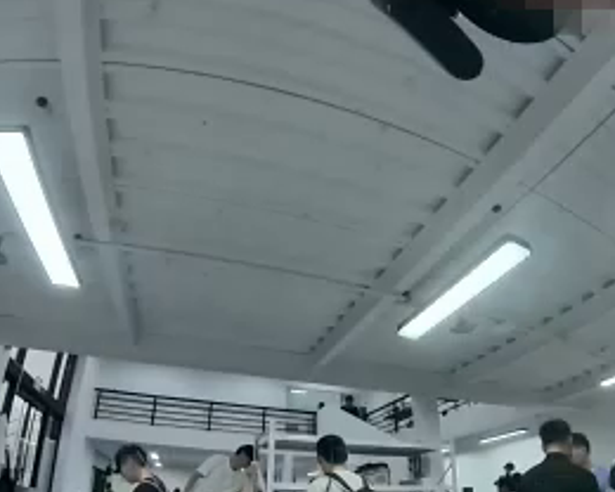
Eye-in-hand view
> I need to know: is point [188, 360] over 560 cm from the camera? Return a boolean.
False
> How far does the camera sit from point [46, 254]?
Approx. 182 cm.
> between point [277, 157] and point [176, 247] which is further from camera
Point [176, 247].
> Which lies at a shorter distance from the camera: point [417, 329] or point [140, 332]?
Point [417, 329].
> Let me know the depth of point [81, 206].
Approx. 208 cm.
> Estimate the true distance between point [81, 206] and point [188, 360].
Approx. 201 cm.
